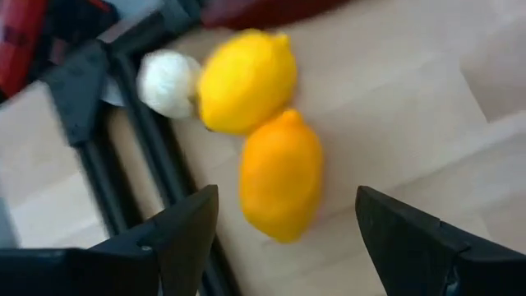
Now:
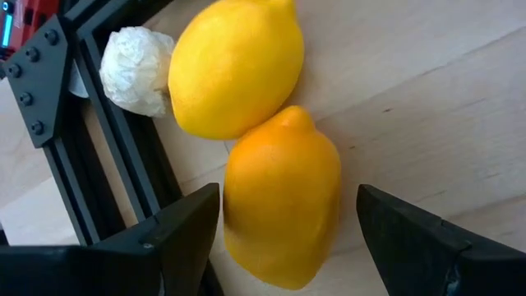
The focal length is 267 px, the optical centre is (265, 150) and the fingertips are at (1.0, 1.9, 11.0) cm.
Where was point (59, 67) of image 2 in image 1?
[95, 80]
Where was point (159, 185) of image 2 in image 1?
[180, 174]
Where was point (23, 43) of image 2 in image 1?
[61, 61]
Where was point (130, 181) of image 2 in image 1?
[156, 171]
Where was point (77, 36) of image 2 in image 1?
[113, 56]
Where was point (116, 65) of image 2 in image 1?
[159, 79]
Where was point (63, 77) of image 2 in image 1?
[98, 88]
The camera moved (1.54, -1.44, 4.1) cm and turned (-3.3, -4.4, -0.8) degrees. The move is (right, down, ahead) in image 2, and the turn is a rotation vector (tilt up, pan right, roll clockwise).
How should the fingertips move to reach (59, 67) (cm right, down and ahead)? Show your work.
Same point in image 1: (95, 80)
Lens distortion: small
With the camera's turn undone = (95, 80) rotated by (3.3, 4.4, 0.8) degrees = (121, 65)
Shift in x = 121 - 59 = 62 px
Pixels from centre = 121 - 265 = -144 px
Depth = (focal length * move right - pixels from centre * move ahead) / shift = (267 * 1.54 - (-144) * 4.1) / 62 = (411.18 - (-590.4)) / 62 = 1001.58 / 62 = 16.2 cm
Right of the camera ~ -12.7 cm
Down from the camera ~ -5.1 cm
Offset = (right, down, depth) - fingertips = (-12.7, -5.1, 16.2) - (1.0, 1.9, 11.0) = (-13.7, -7.0, 5.2) cm
Between the fingers? no
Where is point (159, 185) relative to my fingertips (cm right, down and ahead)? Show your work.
Same point in image 1: (180, 174)
Lens distortion: small
With the camera's turn undone = (180, 174) rotated by (3.3, 4.4, 0.8) degrees = (202, 157)
Shift in x = 202 - 159 = 43 px
Pixels from centre = 202 - 265 = -63 px
Depth = (focal length * move right - pixels from centre * move ahead) / shift = (267 * 1.54 - (-63) * 4.1) / 43 = (411.18 - (-258.3)) / 43 = 669.48 / 43 = 15.6 cm
Right of the camera = (x - centre x) * depth / focal length = (159 - 265) * 15.6 / 267 = -6.2 cm
Down from the camera = (y - centre y) * depth / focal length = (185 - 150) * 15.6 / 267 = 2.0 cm
Offset = (right, down, depth) - fingertips = (-6.2, 2.0, 15.6) - (1.0, 1.9, 11.0) = (-7.2, 0.1, 4.6) cm
Between the fingers? no
